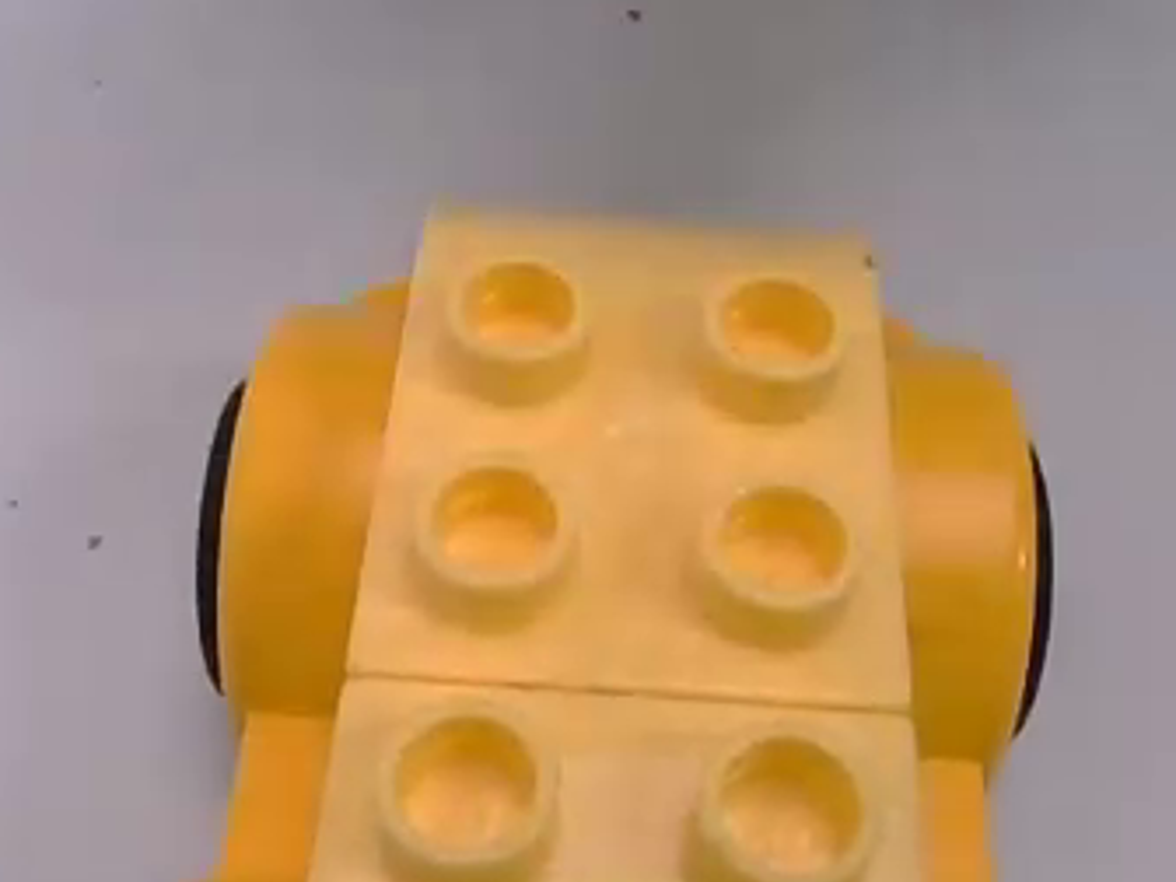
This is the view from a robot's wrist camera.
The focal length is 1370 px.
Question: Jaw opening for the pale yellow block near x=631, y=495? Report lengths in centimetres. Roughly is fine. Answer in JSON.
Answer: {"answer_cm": 3}

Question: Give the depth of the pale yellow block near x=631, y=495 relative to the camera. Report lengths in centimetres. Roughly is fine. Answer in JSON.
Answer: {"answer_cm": 8}

